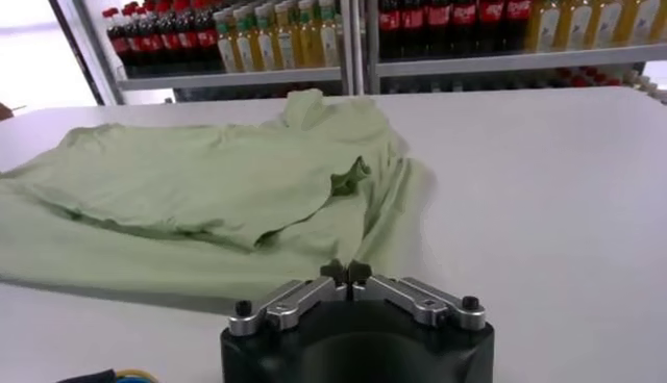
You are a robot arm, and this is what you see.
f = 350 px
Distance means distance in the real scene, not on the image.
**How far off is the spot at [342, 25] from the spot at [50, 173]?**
around 77.1 cm

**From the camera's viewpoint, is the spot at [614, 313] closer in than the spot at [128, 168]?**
yes

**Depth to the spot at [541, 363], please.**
around 19.8 cm

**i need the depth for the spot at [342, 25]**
around 95.5 cm

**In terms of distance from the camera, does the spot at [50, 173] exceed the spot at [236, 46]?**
no

